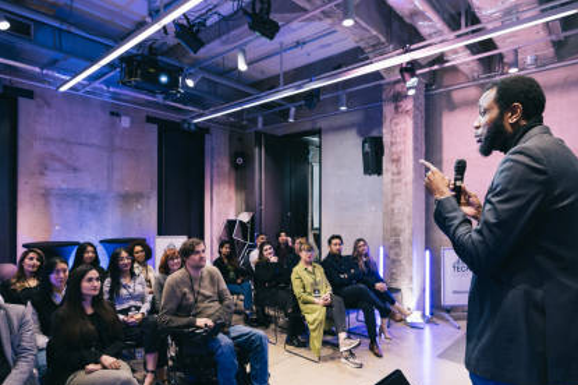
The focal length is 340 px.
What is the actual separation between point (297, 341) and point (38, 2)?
18.5 ft

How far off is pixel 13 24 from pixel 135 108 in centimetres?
261

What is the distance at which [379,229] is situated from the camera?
6.48 meters

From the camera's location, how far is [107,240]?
619 cm

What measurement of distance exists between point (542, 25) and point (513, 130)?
3888mm

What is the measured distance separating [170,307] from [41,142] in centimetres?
513

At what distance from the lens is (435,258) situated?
582 centimetres

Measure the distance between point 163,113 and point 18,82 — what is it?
8.04 ft

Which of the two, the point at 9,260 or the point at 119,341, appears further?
the point at 9,260

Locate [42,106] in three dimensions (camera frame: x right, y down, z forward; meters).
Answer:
(-4.21, -1.43, 6.21)

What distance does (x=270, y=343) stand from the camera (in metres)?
4.23

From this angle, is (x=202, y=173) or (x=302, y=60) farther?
(x=202, y=173)

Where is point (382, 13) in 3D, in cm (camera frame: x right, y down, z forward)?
(122, -230, 460)

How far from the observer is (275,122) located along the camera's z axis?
8480 mm

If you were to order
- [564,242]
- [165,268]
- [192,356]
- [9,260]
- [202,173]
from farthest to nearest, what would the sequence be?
[202,173]
[9,260]
[165,268]
[192,356]
[564,242]

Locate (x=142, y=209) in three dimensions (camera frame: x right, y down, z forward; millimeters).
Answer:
(-3006, 393, 7234)

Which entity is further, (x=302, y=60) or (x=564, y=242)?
(x=302, y=60)

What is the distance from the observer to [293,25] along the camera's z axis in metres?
5.21

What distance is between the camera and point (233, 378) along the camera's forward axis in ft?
7.47

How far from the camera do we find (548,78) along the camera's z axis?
4.84 m

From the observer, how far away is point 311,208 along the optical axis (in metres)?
8.78

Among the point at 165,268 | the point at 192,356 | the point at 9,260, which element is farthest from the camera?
the point at 9,260

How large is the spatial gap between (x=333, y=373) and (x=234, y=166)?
625 cm
